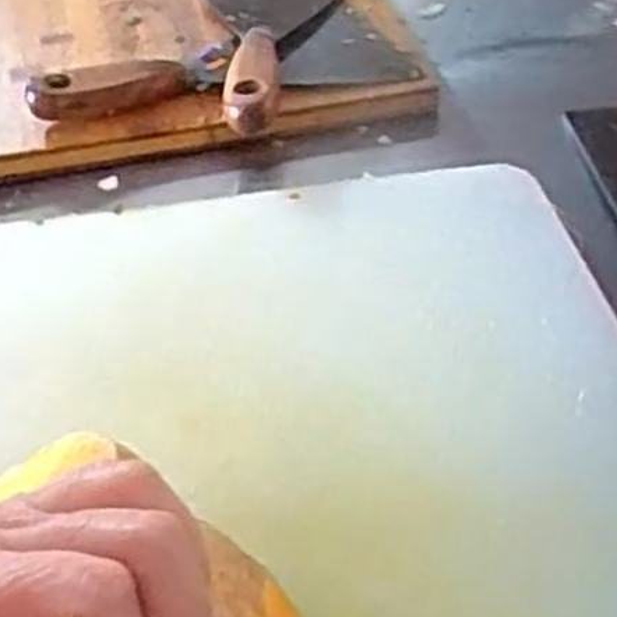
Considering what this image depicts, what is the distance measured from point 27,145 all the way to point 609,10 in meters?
0.385

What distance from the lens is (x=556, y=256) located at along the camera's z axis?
48.9cm

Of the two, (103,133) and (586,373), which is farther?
(103,133)

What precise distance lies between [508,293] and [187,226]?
0.156m

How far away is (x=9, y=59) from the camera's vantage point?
0.632 meters

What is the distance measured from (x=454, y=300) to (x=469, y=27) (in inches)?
11.14

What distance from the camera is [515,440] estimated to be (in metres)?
0.417

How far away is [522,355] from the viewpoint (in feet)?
1.471

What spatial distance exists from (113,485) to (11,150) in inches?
13.95

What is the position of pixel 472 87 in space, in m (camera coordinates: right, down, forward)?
(0.099, -0.134, 0.635)

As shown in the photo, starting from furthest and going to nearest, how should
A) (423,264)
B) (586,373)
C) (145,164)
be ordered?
(145,164), (423,264), (586,373)

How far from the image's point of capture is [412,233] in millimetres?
510

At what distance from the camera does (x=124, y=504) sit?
0.847 feet

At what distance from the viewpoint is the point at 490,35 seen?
0.681 metres

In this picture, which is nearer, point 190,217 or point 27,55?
point 190,217

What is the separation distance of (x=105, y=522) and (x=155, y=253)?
26.3 cm

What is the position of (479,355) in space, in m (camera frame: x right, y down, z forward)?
(0.073, 0.020, 0.451)

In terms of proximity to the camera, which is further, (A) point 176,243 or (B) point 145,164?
(B) point 145,164

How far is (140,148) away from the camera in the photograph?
58.2 cm

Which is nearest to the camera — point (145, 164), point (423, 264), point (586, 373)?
point (586, 373)

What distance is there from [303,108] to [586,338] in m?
0.230

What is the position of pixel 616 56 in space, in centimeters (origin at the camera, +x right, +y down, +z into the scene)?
(19.1, -15.6, 64.7)

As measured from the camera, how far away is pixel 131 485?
261mm
